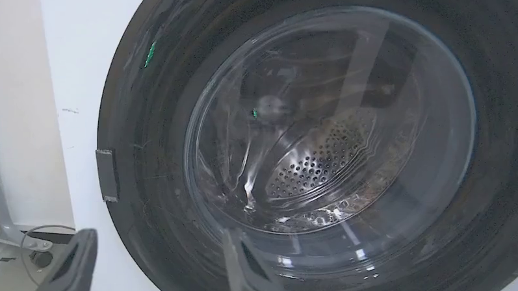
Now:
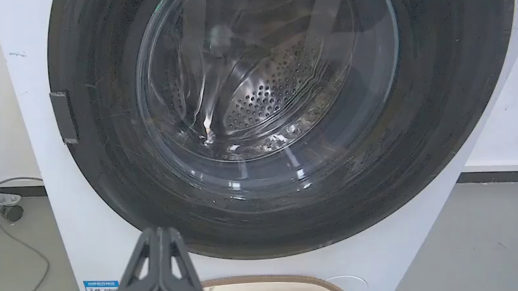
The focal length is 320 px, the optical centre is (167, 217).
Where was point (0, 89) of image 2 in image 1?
[50, 141]
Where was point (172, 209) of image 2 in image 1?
[208, 280]
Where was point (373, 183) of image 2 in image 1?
[444, 274]
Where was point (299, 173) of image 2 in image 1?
[359, 253]
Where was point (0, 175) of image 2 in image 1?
[36, 220]
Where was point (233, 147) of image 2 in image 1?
[283, 219]
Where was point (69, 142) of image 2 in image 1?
[109, 200]
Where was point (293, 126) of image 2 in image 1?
[347, 201]
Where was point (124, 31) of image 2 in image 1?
[177, 95]
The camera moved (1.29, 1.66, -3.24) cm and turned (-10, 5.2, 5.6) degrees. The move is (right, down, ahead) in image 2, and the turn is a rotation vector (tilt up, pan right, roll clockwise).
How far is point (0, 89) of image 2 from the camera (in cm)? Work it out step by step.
Same point in image 1: (50, 141)
Lens distortion: small
With the camera's turn undone = (50, 141) rotated by (10, -5.2, -5.6) degrees = (-3, 89)
Shift in x = -3 − 0 = -3 px, too small to triangulate
Estimated depth ≈ 93.1 cm
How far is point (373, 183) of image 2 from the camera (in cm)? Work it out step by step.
Same point in image 1: (444, 274)
Lens distortion: too large to triangulate
Estimated depth ≈ 42.1 cm
